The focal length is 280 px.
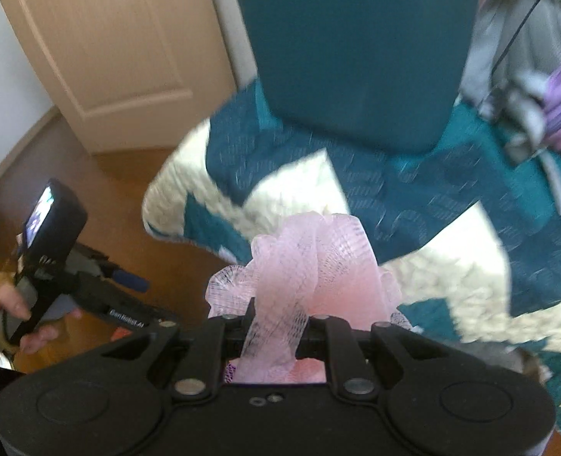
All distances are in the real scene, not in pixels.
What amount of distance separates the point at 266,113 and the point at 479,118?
10.07 inches

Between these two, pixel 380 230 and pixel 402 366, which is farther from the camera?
pixel 380 230

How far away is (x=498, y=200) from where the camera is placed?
20.6 centimetres

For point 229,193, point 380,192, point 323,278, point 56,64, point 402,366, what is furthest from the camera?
point 56,64

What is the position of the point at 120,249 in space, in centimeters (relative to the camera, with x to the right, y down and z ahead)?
(-44.8, 5.9, 72.2)

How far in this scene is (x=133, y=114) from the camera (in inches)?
32.96

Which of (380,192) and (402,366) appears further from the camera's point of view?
(380,192)

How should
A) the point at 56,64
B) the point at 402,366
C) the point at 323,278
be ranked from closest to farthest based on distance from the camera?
the point at 402,366 < the point at 323,278 < the point at 56,64

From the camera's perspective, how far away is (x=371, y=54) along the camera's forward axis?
0.169 meters

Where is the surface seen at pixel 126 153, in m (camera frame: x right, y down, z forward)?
(-0.589, -0.290, 0.970)

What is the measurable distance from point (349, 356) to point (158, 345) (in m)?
0.053

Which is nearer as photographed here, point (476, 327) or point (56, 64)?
point (476, 327)

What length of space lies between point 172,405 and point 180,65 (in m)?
0.817

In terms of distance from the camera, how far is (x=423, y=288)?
23.7 centimetres

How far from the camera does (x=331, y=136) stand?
262mm

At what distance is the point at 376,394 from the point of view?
0.170ft

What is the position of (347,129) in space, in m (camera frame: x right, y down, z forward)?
(0.060, -0.088, 0.244)

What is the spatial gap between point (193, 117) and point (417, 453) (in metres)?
0.922

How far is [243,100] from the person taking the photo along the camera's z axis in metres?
0.329

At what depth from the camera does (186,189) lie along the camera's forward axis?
1.037ft

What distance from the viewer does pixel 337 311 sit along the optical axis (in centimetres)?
12.8

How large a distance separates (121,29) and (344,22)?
2.429 ft

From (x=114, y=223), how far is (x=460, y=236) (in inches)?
34.44
